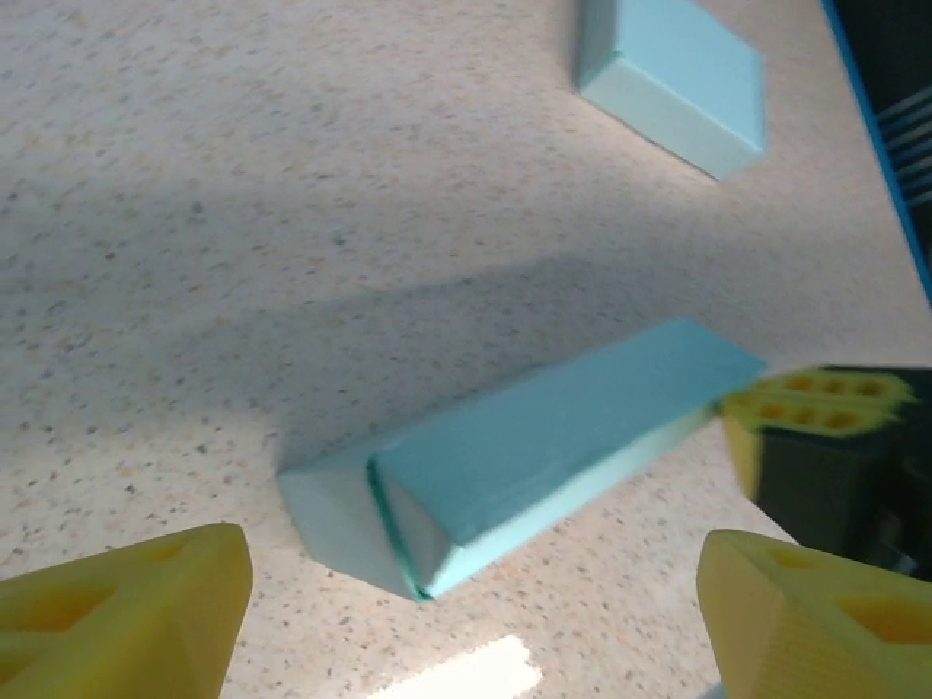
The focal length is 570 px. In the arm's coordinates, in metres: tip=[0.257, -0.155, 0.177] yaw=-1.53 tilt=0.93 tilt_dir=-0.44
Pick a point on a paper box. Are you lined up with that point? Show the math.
Paper box: at (539, 444)
Where the gripper would land if lowered straight down: (264, 542)
Offset right in the image ~ 0.054 m
Offset up in the image ~ 0.029 m
Image right, in the arm's axes = (cos(yaw), sin(yaw)) = (cos(-1.53), sin(-1.53)) = (0.041, -0.999)
Image up, in the arm's axes = (-sin(yaw), cos(yaw)) = (0.999, 0.041)
Move = offset right * image right + offset up * image up = 0.054 * (0.041, -0.999) + 0.029 * (0.999, 0.041) = (0.031, -0.053) m
Target = tip + move = (0.257, -0.155) + (0.031, -0.053) = (0.288, -0.208) m
Length of the move = sqrt(0.031**2 + (-0.053)**2) = 0.061 m
Lined up (within 0.02 m)? 0.061 >= 0.02, so no
